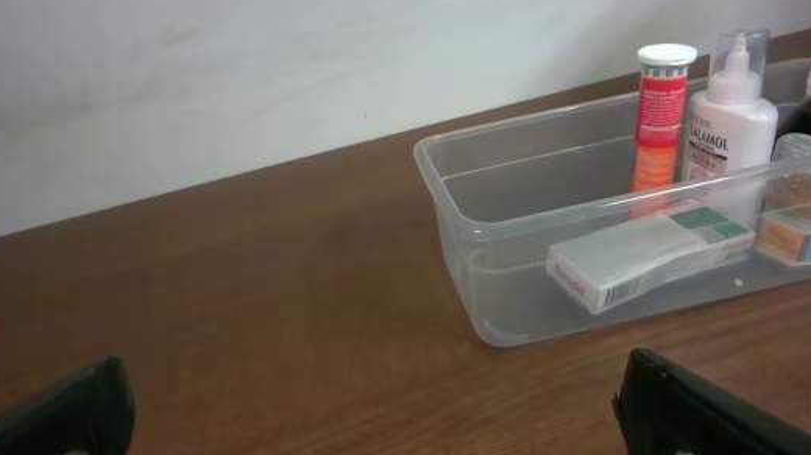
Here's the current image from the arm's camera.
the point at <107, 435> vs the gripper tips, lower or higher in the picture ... lower
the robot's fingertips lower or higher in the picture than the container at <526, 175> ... lower
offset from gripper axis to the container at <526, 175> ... right by 0.114 meters and down by 0.085 meters
